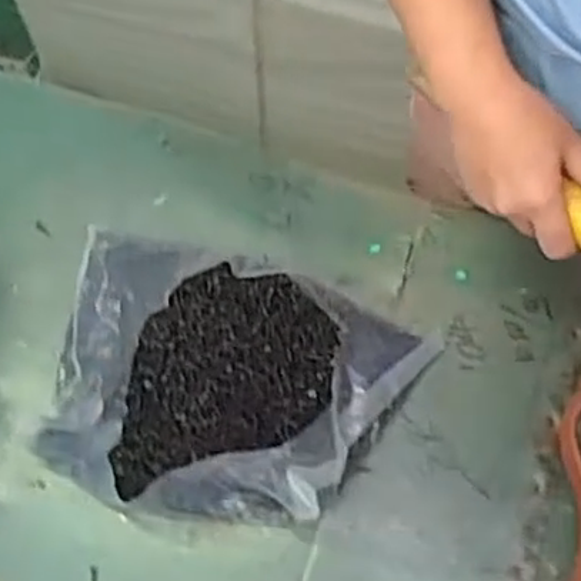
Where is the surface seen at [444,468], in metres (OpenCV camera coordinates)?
(0.117, 0.135, 0.679)

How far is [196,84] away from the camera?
4.677 feet

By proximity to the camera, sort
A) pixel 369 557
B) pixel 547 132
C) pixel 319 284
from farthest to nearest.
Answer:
1. pixel 319 284
2. pixel 369 557
3. pixel 547 132

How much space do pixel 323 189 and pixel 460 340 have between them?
0.568 ft

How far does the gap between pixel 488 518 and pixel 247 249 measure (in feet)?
0.939

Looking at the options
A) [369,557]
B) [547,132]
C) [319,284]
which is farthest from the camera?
[319,284]

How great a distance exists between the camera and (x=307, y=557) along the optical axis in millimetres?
659

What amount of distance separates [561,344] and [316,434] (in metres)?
0.216

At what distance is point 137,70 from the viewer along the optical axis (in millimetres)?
1443

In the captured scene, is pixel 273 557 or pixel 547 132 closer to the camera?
pixel 547 132

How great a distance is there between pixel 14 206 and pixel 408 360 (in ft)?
1.150

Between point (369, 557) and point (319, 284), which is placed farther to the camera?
point (319, 284)

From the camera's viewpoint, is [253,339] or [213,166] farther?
[213,166]

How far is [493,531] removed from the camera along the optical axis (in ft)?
2.169

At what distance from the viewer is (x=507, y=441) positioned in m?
0.686

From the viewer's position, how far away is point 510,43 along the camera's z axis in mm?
636

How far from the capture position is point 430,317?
72.7 centimetres

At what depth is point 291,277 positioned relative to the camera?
0.719 metres

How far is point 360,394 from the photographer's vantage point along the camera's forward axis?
0.677m

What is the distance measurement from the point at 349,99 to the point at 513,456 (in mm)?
745

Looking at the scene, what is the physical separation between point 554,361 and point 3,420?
0.433 meters

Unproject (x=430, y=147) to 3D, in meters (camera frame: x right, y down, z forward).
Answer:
(0.131, -0.132, 0.864)

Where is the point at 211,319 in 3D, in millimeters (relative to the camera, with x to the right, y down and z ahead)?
(-61, 22, 701)
